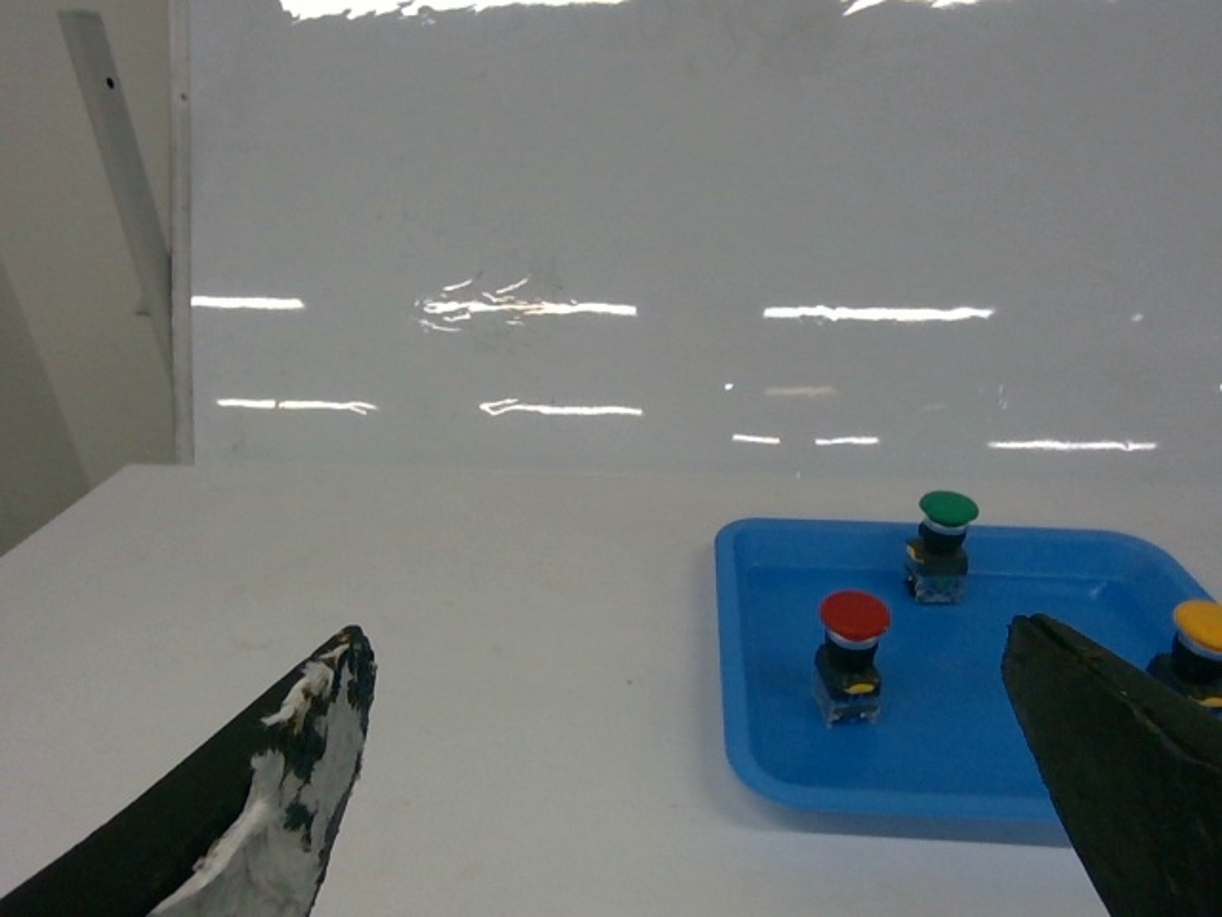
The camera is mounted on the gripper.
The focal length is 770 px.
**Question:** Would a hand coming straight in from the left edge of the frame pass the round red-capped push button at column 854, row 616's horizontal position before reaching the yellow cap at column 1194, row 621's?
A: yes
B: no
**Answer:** A: yes

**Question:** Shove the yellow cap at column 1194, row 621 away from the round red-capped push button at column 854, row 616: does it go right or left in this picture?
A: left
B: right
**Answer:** B: right

